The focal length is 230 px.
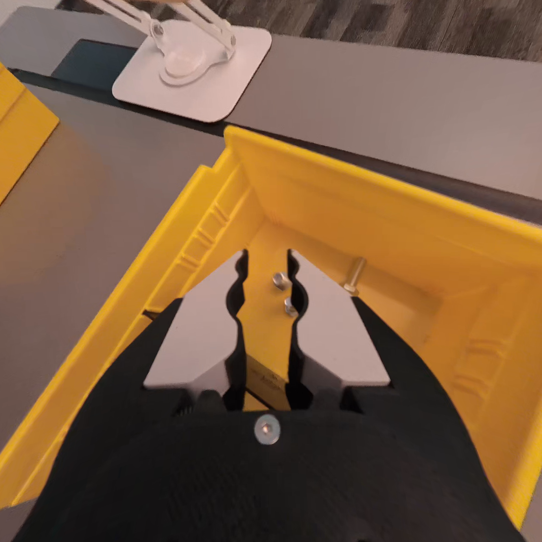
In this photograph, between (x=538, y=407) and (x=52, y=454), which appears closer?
(x=538, y=407)

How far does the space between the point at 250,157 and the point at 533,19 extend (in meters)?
1.858

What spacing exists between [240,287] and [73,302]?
11.11 inches

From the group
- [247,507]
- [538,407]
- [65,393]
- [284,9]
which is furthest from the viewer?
[284,9]

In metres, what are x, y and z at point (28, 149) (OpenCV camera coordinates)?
(-0.372, -0.187, 0.349)

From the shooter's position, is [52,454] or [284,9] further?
[284,9]

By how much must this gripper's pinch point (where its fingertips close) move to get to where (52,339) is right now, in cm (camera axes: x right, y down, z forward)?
(-25.4, 9.3, 11.2)

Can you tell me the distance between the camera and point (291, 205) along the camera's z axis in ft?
0.660

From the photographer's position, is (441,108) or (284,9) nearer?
(441,108)

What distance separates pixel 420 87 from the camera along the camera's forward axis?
25.6 centimetres

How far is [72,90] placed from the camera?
389 mm

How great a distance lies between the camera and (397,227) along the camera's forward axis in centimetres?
15.1

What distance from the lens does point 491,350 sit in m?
0.123

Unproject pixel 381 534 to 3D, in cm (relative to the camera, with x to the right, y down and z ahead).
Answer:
(1.8, 4.3, 3.7)

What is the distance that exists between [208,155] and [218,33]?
148 mm

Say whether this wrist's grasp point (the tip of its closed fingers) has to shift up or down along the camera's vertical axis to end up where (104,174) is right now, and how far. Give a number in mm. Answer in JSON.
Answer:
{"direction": "up", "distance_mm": 123}

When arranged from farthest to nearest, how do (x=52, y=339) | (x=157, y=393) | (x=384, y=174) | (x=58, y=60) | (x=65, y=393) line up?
(x=58, y=60) > (x=52, y=339) > (x=384, y=174) > (x=65, y=393) > (x=157, y=393)

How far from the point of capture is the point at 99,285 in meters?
0.273

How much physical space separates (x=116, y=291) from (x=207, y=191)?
3.56 inches

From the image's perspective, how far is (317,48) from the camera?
30.2 cm

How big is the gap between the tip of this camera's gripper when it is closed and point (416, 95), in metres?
0.266

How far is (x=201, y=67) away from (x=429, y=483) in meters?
0.455

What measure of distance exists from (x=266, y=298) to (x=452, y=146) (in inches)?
9.59

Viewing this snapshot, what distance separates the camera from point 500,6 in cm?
110.9

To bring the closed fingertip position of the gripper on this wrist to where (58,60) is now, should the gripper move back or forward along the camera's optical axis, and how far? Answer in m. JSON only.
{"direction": "forward", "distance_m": 0.270}

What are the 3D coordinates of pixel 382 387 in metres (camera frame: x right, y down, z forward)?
(0.031, 0.032, 0.062)

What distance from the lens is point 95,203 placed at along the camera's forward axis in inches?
12.20
